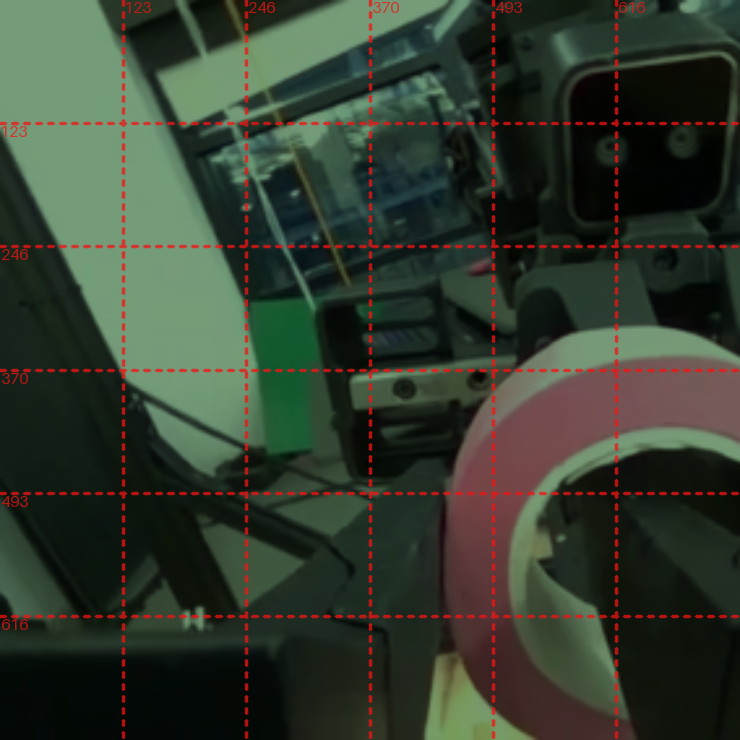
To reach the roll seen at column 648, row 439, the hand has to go right.
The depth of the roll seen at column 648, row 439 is 89 mm.
